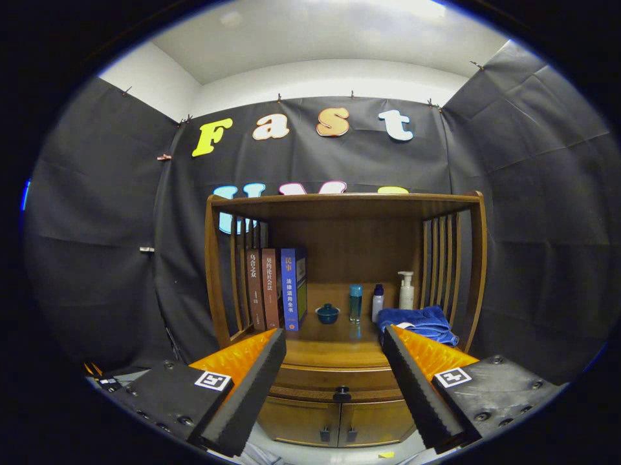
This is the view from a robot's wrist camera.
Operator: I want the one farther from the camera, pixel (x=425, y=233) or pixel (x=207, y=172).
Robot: Pixel (x=207, y=172), by depth.
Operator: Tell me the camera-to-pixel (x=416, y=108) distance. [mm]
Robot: Roughly 986 millimetres.
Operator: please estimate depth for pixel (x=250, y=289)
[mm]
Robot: The camera is 534 millimetres from pixel (x=250, y=289).
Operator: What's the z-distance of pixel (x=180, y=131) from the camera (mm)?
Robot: Around 1216 millimetres.
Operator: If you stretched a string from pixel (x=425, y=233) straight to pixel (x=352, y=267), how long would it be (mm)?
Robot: About 279 millimetres apart.
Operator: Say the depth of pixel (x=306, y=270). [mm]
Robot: It's roughly 699 millimetres from the lens.
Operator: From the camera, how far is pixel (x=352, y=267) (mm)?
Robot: Approximately 684 millimetres.
